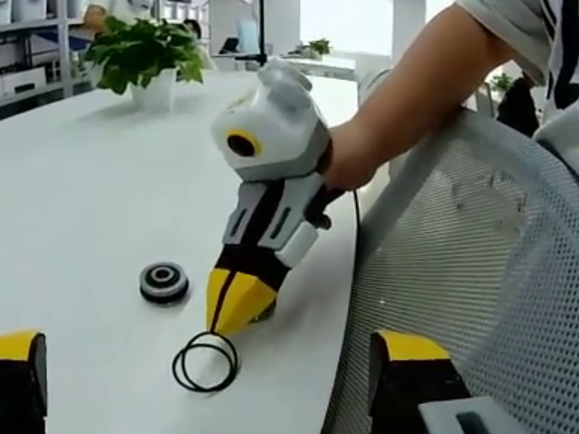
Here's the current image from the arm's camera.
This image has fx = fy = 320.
Prompt: Distance of the spot at pixel 355,421 relative to the potted plant at 140,50, in inches? Answer in JSON.
Response: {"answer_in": 36.2}

Prompt: Quick one: depth of the spot at pixel 127,169, in inches? Answer in JSON.
Response: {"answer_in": 19.0}

Prompt: The spot at pixel 355,33 and the spot at pixel 17,169: which of them is farther from the lens? Answer in JSON.
Response: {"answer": "spot at pixel 355,33"}

